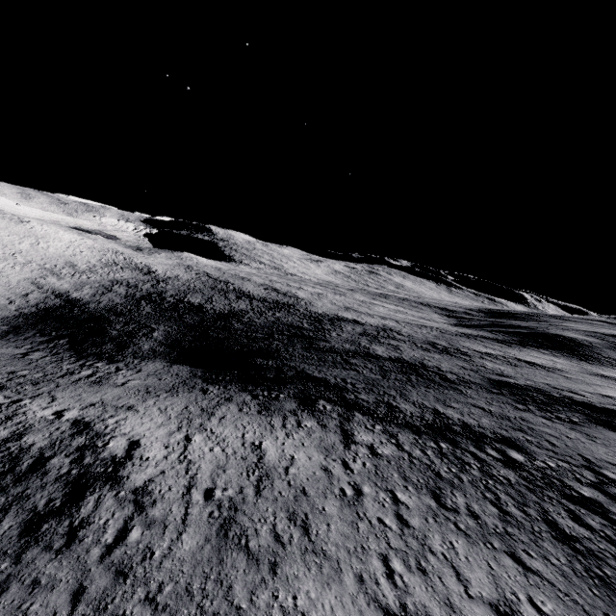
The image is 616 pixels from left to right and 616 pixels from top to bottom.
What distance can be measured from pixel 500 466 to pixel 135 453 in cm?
1998

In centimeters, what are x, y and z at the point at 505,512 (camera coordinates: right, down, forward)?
(876, 906, 1365)

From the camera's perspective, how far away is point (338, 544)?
1094cm

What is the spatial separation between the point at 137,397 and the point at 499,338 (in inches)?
2816

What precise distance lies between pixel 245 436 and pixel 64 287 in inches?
2668

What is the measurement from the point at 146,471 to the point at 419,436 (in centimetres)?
1611

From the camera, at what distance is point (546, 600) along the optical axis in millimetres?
9664

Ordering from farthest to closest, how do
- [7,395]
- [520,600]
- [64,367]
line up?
[64,367], [7,395], [520,600]

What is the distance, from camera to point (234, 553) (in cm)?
1011

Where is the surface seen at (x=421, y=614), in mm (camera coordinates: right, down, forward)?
(3219, 8725, 8766)

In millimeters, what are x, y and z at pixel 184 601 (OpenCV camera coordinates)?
(-3379, 8007, 8414)

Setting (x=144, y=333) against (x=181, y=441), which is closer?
(x=181, y=441)

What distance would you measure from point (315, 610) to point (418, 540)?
4969 millimetres

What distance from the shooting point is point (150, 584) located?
8.77 metres

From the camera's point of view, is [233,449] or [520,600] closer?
[520,600]

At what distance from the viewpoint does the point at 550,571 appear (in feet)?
35.4

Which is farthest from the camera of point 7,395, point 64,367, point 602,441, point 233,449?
point 64,367

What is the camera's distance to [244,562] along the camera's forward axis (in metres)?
9.82

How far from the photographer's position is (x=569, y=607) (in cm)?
949

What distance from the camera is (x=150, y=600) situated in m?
8.34

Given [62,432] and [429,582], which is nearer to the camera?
[429,582]

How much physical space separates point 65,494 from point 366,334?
4899 centimetres

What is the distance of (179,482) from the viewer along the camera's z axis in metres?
13.7
